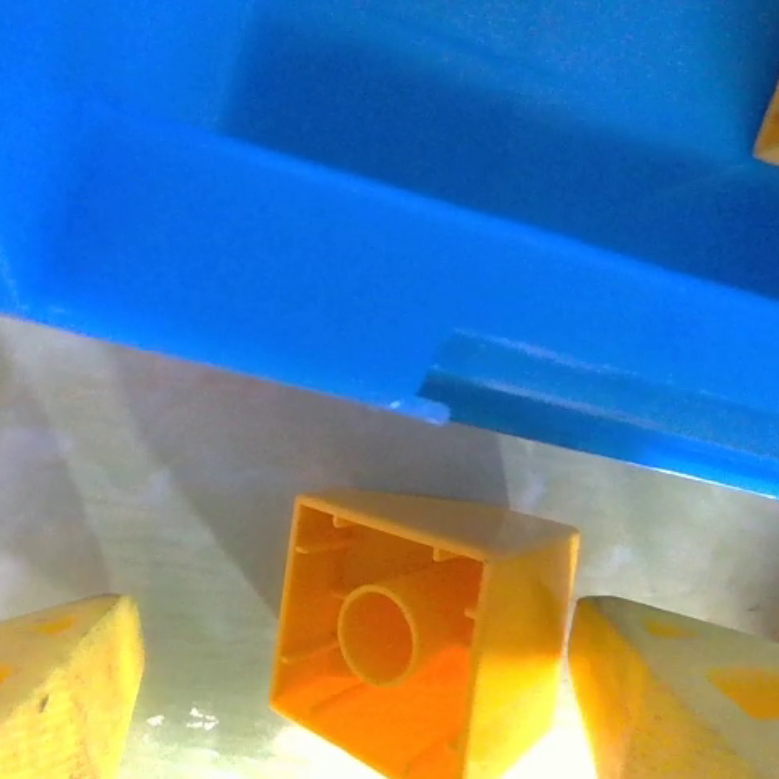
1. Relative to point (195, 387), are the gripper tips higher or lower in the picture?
lower
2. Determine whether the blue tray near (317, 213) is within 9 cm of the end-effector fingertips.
yes
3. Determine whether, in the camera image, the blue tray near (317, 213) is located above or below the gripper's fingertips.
above
